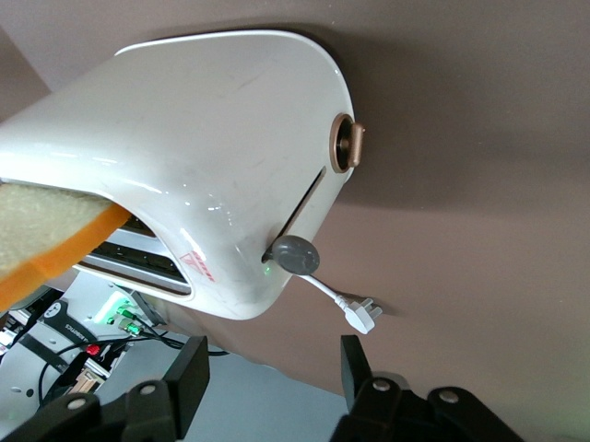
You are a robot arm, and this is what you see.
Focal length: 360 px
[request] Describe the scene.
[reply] A glossy white toaster sits on a plain brownish surface, with a bread-like slice with an orange edge at its slots. Black gripper jaws show along the bottom edge, and some equipment with cables and a green light is at the lower left.
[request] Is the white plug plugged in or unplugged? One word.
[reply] Unplugged
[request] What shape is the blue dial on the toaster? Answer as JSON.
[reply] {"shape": "round", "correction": "the dial is copper-coloured, not blue"}
[request] Tell me the distance from the viewpoint to the point at column 383, row 378. Use cm. Number only.
[reply] 10.7
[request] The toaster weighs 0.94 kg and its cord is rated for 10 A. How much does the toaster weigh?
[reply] 0.94 kg
[request] Calculate the distance from the point at column 175, row 379 to the grey toaster button at column 293, row 256. Use cm. Number only.
[reply] 7.6
